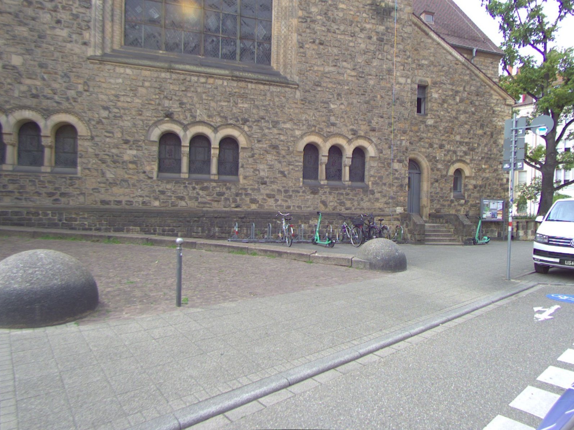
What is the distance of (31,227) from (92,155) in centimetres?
284

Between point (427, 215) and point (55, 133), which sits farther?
point (427, 215)

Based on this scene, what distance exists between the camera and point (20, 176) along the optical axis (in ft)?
37.3

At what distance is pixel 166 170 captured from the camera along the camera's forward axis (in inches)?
505

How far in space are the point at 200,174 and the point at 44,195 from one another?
4.89 metres

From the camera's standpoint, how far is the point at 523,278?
7895 mm

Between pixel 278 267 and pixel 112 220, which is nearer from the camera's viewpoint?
pixel 278 267

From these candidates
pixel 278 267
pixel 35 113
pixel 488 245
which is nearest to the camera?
pixel 278 267

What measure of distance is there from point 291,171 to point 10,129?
9178 millimetres

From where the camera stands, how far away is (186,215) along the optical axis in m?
12.6

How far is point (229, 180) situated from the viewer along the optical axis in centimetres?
1304

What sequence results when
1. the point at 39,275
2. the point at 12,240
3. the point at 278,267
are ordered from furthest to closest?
the point at 12,240 → the point at 278,267 → the point at 39,275

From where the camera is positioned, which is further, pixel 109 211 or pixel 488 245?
pixel 488 245

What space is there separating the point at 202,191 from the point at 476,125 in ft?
43.6

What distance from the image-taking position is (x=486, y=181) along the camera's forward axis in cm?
1722

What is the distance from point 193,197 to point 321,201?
4.85 m

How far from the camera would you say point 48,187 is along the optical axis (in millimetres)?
11582

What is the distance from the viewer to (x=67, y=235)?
32.4 ft

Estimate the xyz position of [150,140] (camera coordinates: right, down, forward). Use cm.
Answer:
(-469, -247, 1230)

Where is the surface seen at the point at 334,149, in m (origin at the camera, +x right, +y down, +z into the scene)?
(1.95, -2.57, 14.50)

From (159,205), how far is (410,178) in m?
11.0

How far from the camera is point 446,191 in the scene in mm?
16630

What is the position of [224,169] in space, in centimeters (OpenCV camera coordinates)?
(-233, -164, 1337)
